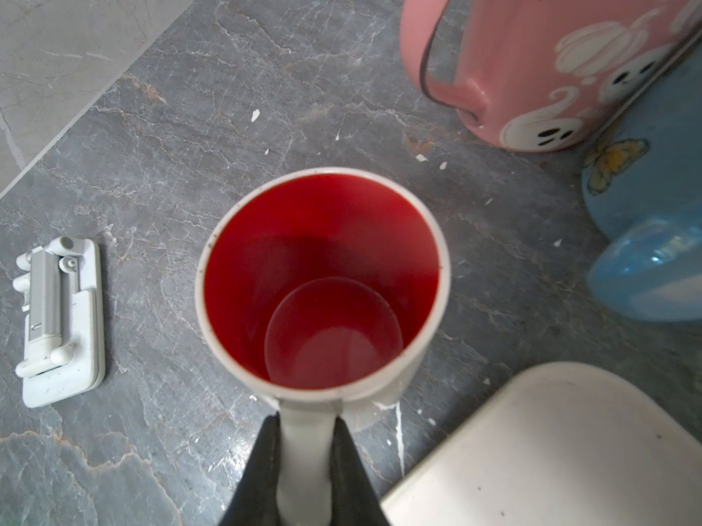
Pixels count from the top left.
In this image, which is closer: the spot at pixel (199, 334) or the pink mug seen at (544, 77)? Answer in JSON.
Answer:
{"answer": "pink mug seen at (544, 77)"}
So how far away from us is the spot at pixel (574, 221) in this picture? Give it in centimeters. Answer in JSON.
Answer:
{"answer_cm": 17.9}
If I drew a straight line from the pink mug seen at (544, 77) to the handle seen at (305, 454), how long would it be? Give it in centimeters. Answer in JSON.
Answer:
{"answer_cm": 16.2}
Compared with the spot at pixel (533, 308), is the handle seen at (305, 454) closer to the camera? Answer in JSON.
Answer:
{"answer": true}
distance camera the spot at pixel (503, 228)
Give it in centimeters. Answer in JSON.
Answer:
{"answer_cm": 18.2}
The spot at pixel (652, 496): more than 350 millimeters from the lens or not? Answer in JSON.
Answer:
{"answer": false}
